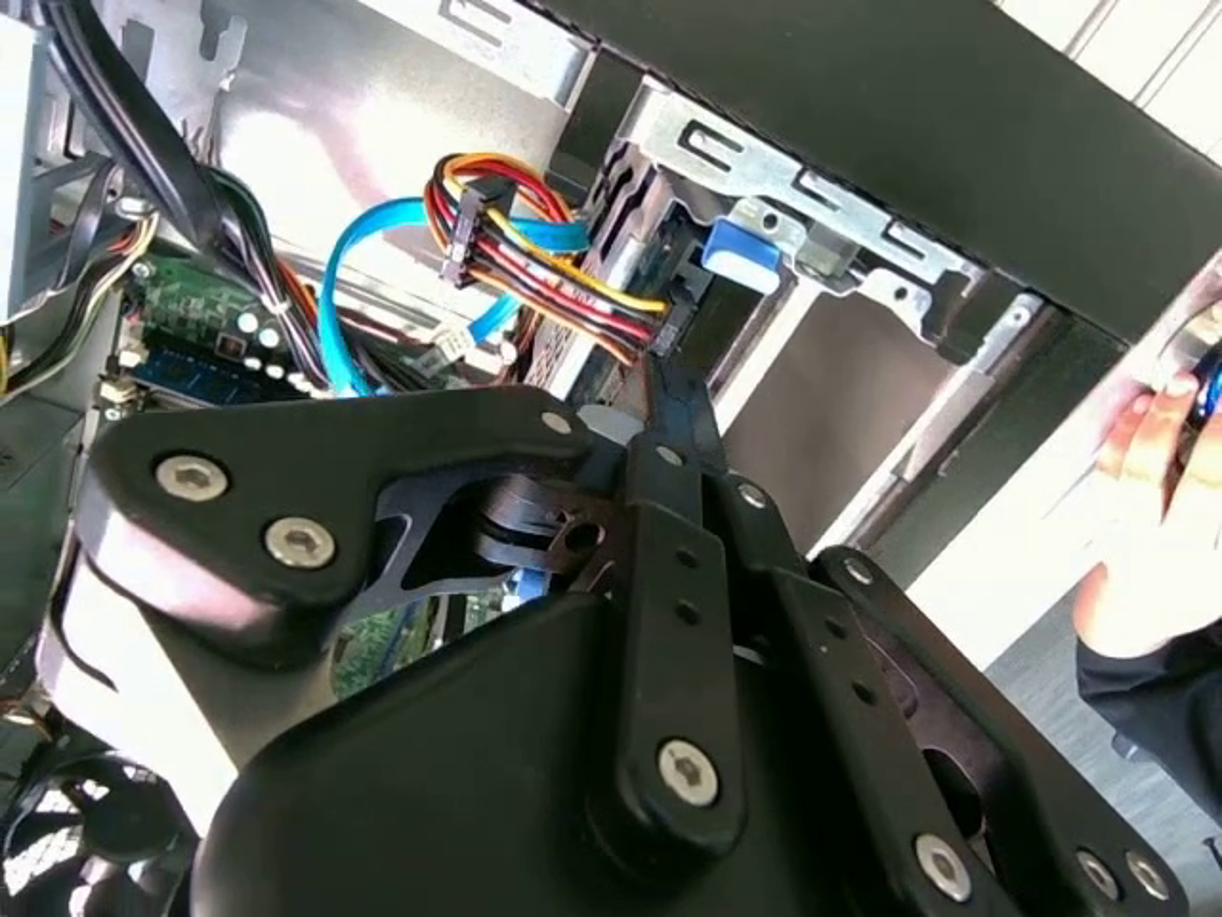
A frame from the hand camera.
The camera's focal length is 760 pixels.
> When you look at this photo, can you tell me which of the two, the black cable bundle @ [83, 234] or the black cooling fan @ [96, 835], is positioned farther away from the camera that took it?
black cooling fan
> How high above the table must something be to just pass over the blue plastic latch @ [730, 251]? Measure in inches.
6
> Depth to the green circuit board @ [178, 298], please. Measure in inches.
12
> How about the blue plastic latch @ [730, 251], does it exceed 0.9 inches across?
no
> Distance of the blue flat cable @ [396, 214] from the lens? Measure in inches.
7
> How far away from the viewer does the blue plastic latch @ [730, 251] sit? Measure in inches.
6
